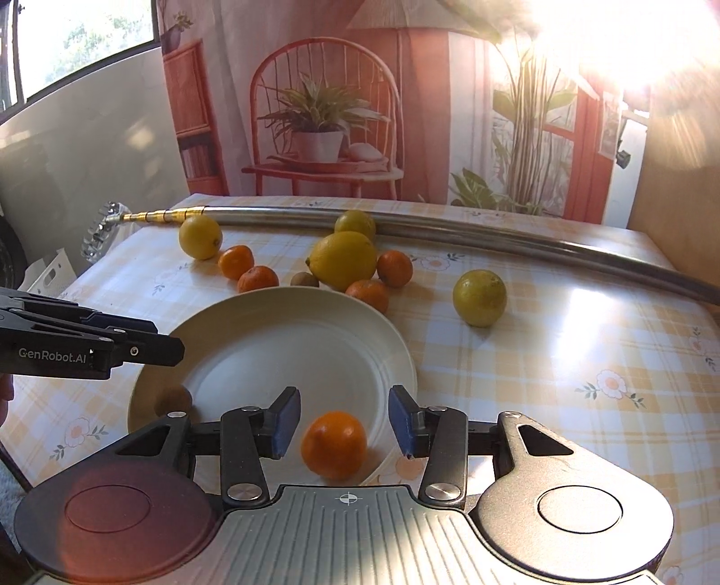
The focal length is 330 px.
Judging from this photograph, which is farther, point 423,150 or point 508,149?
point 423,150

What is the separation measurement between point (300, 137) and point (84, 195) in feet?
3.287

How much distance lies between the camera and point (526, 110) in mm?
535

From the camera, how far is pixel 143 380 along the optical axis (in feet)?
0.697

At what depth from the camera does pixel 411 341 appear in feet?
0.874

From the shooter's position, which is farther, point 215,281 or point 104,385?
point 215,281

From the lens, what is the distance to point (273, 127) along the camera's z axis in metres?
0.788

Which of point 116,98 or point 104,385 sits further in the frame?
point 116,98

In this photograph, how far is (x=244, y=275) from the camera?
0.307 meters

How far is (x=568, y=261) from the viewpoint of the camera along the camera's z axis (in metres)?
0.326

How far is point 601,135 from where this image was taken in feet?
1.579

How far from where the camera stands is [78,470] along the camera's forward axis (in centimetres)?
5.1

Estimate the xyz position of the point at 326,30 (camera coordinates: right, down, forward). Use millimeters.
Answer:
(-42, -653, 569)

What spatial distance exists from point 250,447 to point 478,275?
236 millimetres

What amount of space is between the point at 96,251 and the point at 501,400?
785 mm

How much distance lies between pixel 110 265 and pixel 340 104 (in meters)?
0.611

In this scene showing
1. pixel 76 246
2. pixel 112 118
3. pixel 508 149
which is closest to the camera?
pixel 508 149

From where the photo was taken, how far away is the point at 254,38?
625mm

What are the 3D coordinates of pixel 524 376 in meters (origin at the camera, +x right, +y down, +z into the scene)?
(0.136, 0.047, 0.226)

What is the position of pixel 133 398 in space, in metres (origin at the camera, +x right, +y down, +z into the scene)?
(-0.148, 0.059, 0.198)

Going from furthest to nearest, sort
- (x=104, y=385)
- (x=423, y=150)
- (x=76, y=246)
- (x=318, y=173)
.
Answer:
(x=76, y=246) > (x=318, y=173) > (x=423, y=150) > (x=104, y=385)

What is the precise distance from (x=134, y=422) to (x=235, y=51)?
3.013 ft

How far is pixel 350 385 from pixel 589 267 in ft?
1.033
